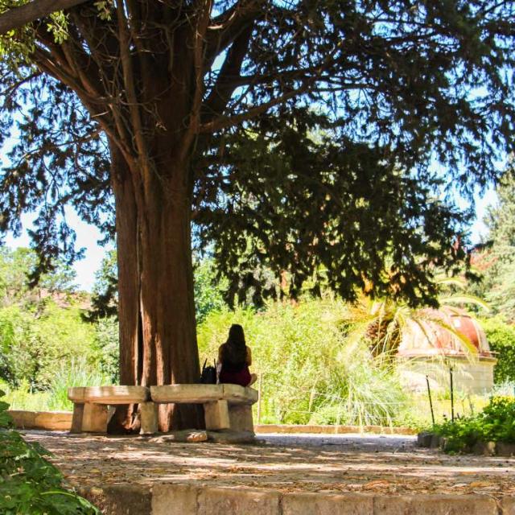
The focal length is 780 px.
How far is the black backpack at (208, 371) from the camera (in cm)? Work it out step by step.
Edges: (206, 359), (206, 384)
Physical size ≈ 31.9 cm
Size in the image = 384 − 359 = 25 px
Depth = focal length × physical size ÷ size in the image = 780 × 31.9 ÷ 25 = 995.3 cm
